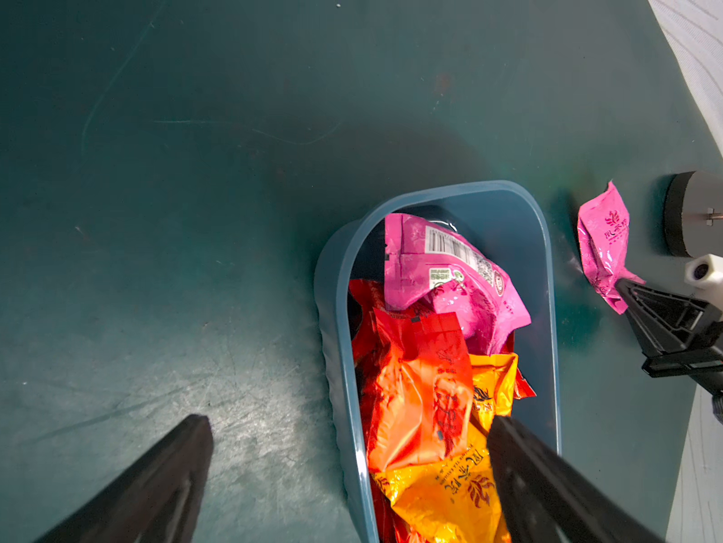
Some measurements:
- What depth would a depth sensor at the camera report for the spot at (1, 427)?
(a) 0.082 metres (b) 0.132 metres (c) 0.051 metres
- b
- I want the one farther from the camera, the spot at (606, 35) or the spot at (33, 28).
(a) the spot at (33, 28) (b) the spot at (606, 35)
- b
- The spot at (569, 272) farther than the spot at (212, 328) by?
(a) 0.166 metres (b) 0.241 metres
- a
- Based on this photo, what's the distance between the spot at (581, 64) and the spot at (569, 272)?
(a) 0.101 metres (b) 0.207 metres (c) 0.423 metres
- b
- Need depth of the spot at (709, 75) from the camera.
(a) 1.608 metres (b) 0.258 metres (c) 0.475 metres (d) 0.874 metres
- c
- I need the actual distance from the spot at (1, 427) to the spot at (33, 28), not the on-screen one.
(a) 0.168 metres (b) 0.114 metres
- a
- How far is the spot at (581, 64) from me, looking through this camera?
(a) 0.326 metres (b) 0.617 metres
- a
